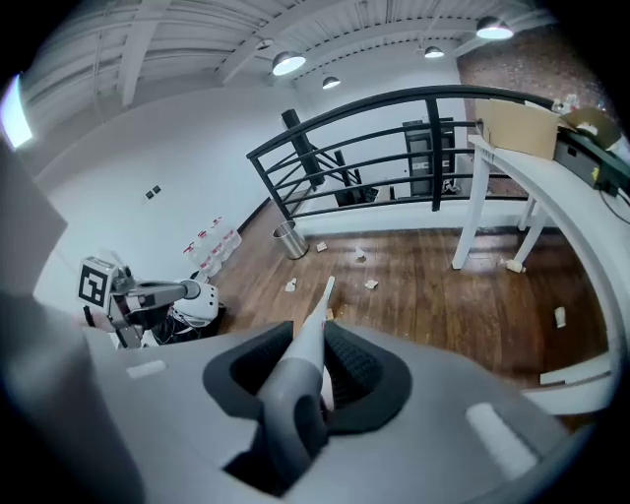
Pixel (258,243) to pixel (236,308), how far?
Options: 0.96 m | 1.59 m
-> 0.96 m
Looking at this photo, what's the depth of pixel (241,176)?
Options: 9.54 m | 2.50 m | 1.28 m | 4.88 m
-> 2.50 m
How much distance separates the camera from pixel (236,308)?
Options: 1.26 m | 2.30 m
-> 1.26 m
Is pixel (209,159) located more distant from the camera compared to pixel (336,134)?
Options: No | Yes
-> No
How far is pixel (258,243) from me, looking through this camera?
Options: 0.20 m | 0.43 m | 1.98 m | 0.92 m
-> 1.98 m
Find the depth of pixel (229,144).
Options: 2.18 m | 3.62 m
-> 2.18 m
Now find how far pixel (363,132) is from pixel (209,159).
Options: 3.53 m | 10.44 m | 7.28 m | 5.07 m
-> 5.07 m
